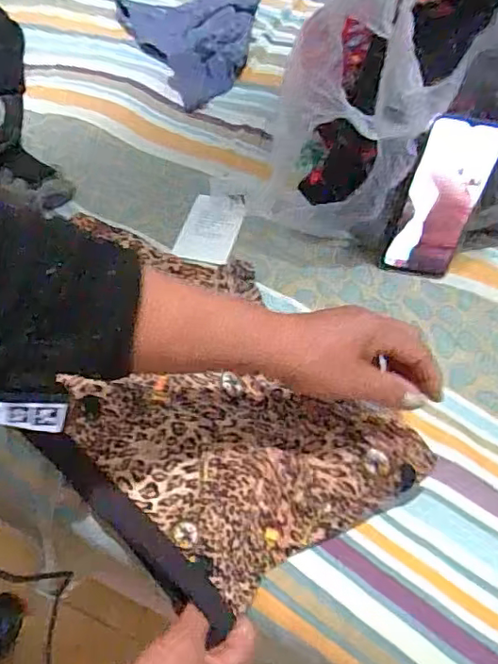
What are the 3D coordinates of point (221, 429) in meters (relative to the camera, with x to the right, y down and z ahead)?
(-0.024, 0.085, 0.487)

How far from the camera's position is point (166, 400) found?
0.513m

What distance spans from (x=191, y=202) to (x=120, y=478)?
36.5 cm

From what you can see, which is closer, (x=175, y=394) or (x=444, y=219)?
(x=175, y=394)

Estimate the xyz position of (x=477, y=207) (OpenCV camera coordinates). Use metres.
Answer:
(0.243, -0.133, 0.618)

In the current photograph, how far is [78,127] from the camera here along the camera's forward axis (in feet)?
2.554

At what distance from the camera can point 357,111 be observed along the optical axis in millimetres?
560

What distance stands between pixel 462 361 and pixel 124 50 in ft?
2.320

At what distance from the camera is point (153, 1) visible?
38.89 inches

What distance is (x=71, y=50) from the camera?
898mm

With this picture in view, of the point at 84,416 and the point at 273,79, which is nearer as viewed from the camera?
the point at 84,416

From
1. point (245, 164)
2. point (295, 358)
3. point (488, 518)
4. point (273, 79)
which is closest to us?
point (295, 358)

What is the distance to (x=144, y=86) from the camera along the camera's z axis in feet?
2.764

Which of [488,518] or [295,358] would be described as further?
[488,518]

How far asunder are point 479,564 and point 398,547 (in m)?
0.064

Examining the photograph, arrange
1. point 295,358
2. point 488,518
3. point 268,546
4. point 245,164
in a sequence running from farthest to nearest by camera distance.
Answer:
point 245,164 → point 488,518 → point 268,546 → point 295,358

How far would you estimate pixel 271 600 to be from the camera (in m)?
0.440

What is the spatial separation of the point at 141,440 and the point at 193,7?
765mm

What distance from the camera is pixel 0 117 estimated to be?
745mm

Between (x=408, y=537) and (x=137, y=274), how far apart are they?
316 mm

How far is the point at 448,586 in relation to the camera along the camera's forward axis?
17.71 inches

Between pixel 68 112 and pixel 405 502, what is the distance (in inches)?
26.55

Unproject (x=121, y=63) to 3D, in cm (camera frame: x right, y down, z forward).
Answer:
(-19.7, -41.2, 87.0)
